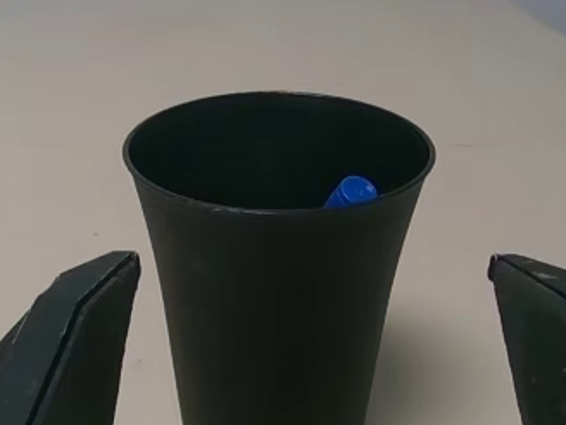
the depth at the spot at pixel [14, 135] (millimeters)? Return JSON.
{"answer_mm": 481}

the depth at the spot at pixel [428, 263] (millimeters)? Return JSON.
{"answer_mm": 348}

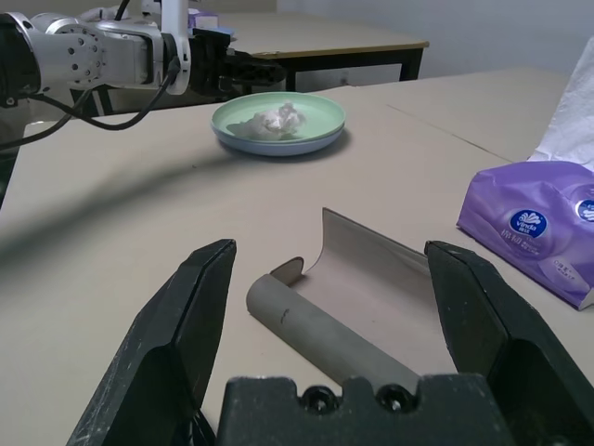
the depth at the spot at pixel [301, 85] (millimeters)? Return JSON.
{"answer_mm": 1947}

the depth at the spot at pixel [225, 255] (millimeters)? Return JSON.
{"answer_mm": 112}

